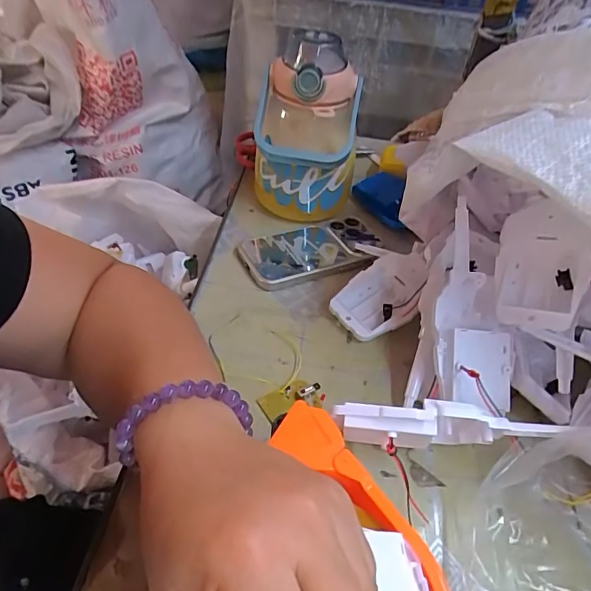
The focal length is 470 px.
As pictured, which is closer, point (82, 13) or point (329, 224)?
point (329, 224)

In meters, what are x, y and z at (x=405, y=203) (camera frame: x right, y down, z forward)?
(0.088, -0.074, 0.379)

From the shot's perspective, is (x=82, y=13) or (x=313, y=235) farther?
(x=82, y=13)

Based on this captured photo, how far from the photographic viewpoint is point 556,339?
0.338m

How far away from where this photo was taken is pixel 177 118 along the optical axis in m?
0.890

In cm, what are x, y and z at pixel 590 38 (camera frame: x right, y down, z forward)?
(19.0, -16.6, 30.4)

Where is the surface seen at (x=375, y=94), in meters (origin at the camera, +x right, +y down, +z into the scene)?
(0.130, -0.325, 0.766)

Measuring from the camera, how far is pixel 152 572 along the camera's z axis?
165 mm

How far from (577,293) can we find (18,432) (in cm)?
46.7

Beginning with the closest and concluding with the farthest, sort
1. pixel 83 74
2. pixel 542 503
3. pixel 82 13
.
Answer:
pixel 542 503 → pixel 82 13 → pixel 83 74

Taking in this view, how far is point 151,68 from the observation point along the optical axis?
0.797 meters

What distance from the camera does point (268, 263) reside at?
1.918 feet

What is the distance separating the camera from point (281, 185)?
0.511 metres

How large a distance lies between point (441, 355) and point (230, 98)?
74.1 cm

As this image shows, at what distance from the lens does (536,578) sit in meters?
0.277

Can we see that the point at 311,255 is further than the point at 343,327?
Yes

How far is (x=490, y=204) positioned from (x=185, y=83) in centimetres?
64.5

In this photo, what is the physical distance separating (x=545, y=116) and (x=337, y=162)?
208 millimetres

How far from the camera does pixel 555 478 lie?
31.5cm

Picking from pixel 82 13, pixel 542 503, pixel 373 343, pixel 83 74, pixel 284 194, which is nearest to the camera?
pixel 542 503

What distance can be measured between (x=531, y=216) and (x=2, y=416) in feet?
1.575

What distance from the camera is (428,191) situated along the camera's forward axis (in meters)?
0.351

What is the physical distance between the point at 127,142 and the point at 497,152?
74.2cm
